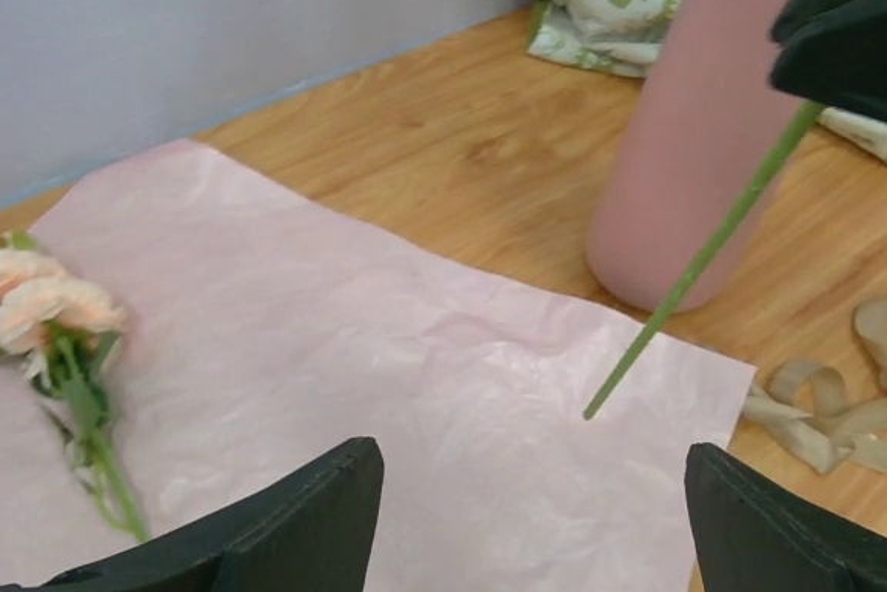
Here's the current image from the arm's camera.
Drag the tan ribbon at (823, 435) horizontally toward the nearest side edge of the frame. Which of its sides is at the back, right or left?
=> left
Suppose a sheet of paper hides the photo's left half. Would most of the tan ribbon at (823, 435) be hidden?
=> no
